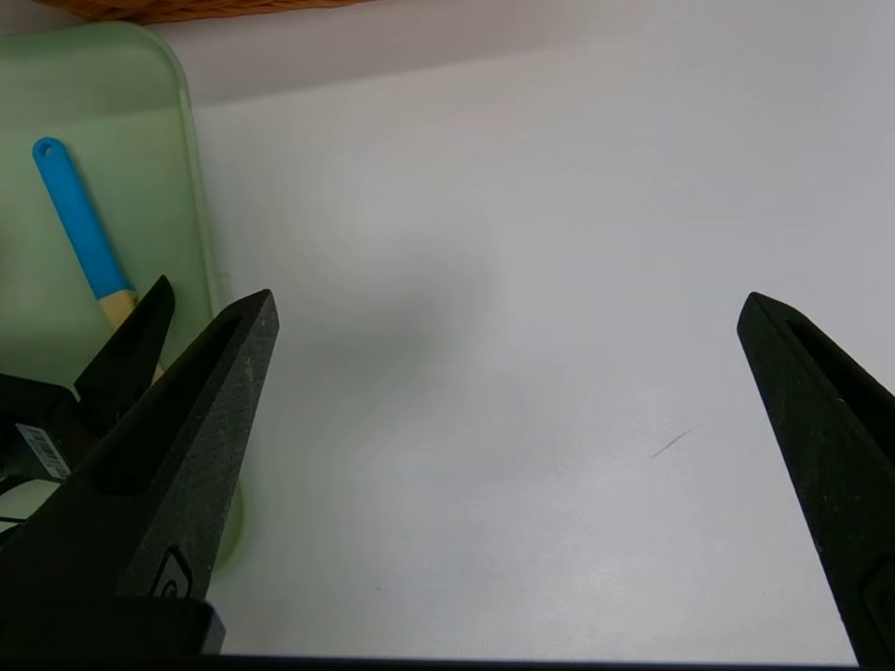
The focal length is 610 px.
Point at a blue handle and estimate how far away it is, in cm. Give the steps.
Position in the image: (53, 161)
Opposite edges: (42, 139), (113, 293)
Size in the image = sqrt((113 - 42)^2 + (293 - 139)^2) = 170 px
Real size ≈ 7.9 cm
Depth = focal length * real size / size in the image = 610 * 7.9 / 170 = 28.3 cm
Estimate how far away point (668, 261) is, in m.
0.302
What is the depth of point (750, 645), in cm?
28.0
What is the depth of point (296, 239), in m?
0.295
